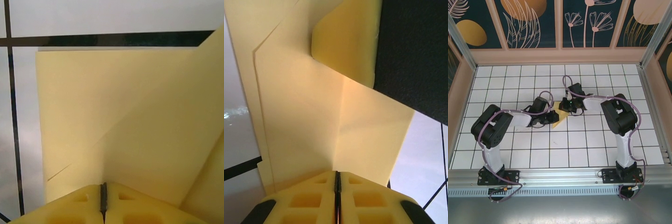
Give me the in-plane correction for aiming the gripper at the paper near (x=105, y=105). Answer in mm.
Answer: right 0 mm, then up 32 mm
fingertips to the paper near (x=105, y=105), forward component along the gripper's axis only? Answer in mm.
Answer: 10 mm
